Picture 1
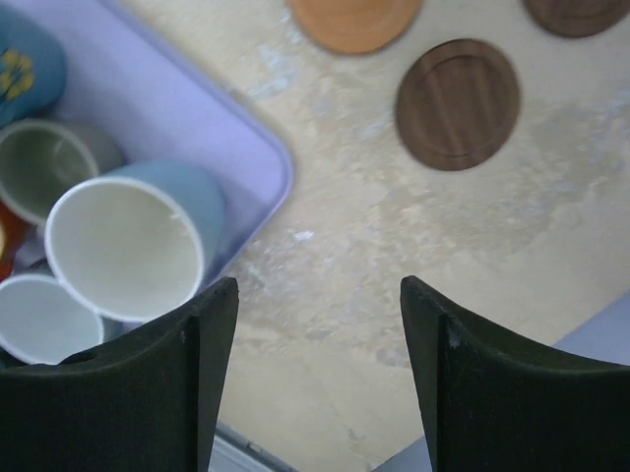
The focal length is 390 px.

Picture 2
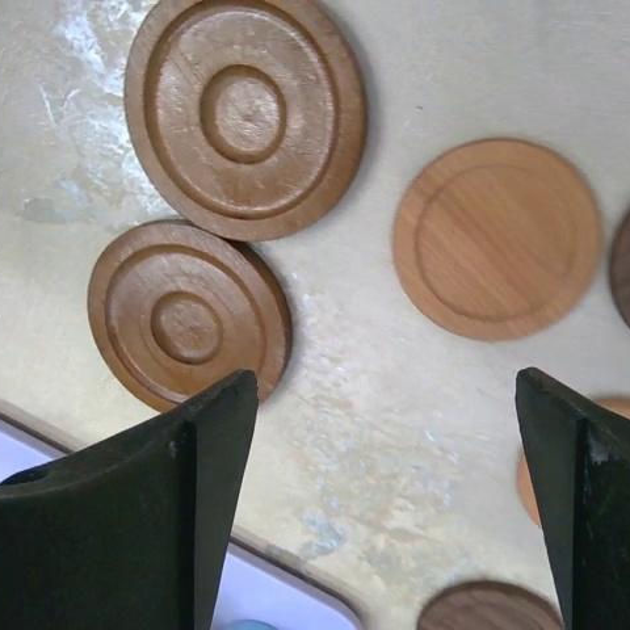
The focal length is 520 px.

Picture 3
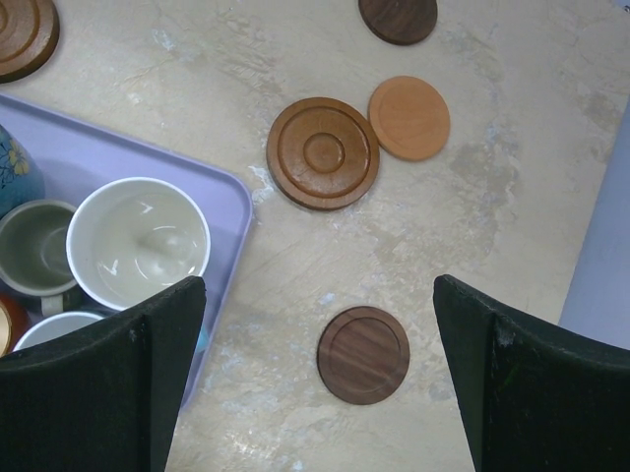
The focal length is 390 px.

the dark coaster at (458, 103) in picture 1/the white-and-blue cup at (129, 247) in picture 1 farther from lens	dark coaster
